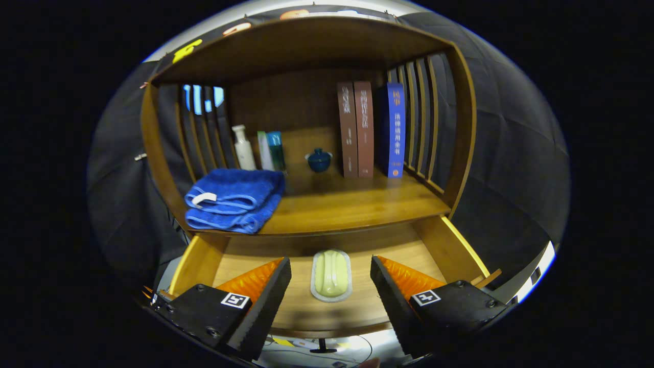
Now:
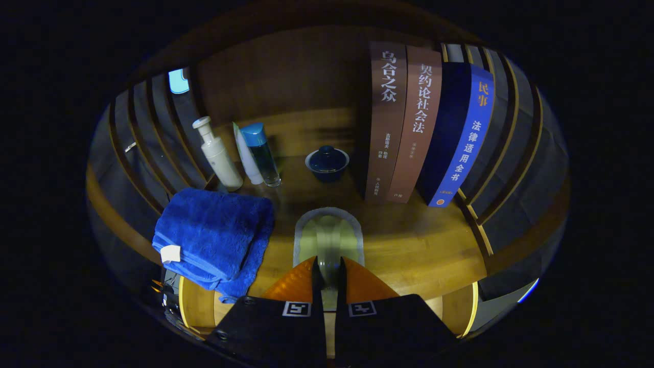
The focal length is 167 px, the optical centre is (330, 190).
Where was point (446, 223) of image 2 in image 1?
[403, 183]
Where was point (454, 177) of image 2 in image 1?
[396, 151]
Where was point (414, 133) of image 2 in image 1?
[363, 127]
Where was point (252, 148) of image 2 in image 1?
[271, 146]
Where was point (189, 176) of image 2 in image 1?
[218, 166]
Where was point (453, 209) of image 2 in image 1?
[408, 178]
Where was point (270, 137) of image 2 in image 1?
[282, 144]
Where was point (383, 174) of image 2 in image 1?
[351, 154]
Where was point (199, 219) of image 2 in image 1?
[234, 180]
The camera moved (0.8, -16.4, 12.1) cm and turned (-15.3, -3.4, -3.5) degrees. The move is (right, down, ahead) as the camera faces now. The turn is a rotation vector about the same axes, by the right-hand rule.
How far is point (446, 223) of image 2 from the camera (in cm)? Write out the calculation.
In image 1: (403, 183)
Lens distortion: too large to triangulate
Depth ≈ 22.2 cm
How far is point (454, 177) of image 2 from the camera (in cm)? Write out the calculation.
In image 1: (396, 151)
Lens distortion: too large to triangulate
Depth ≈ 19.2 cm
